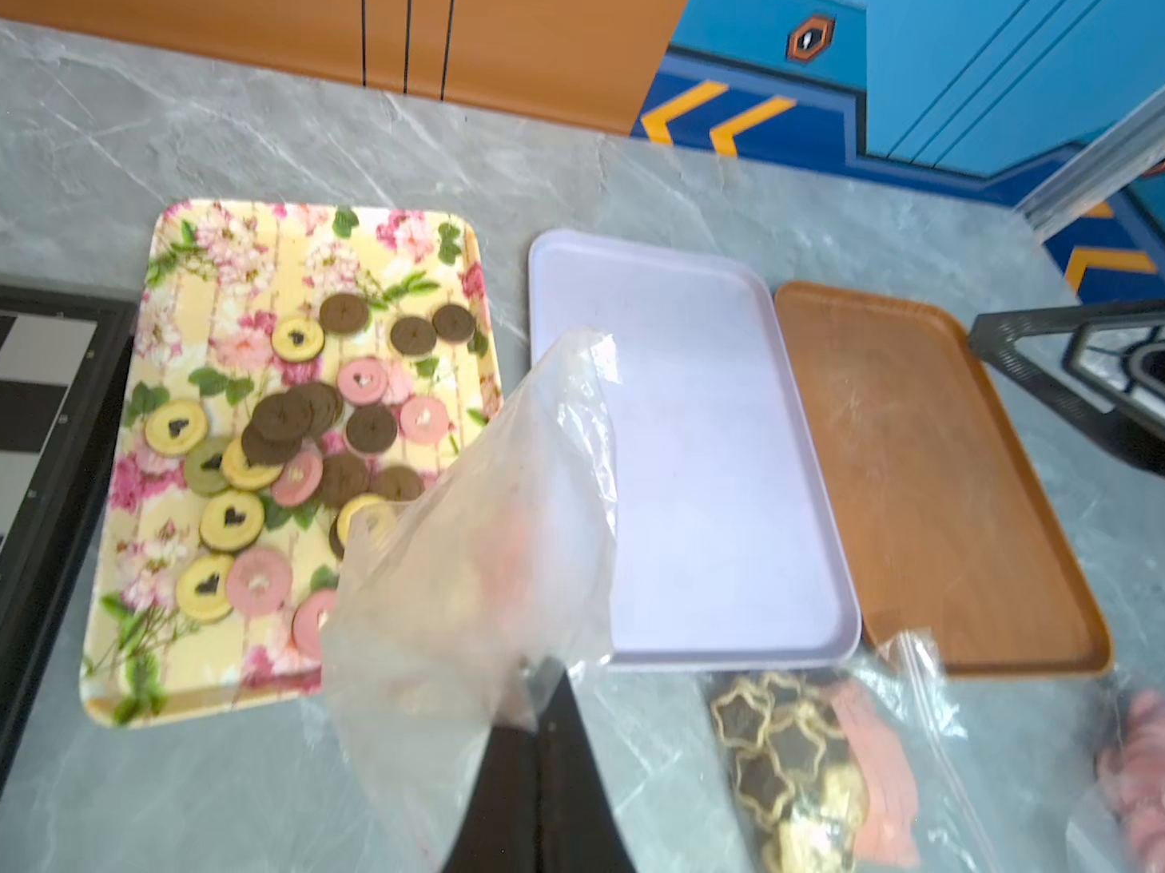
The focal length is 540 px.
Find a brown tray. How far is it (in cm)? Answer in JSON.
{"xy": [959, 551], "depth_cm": 41.0}
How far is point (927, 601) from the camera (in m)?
0.382
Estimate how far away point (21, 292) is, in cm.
28.4
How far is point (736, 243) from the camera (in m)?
0.516
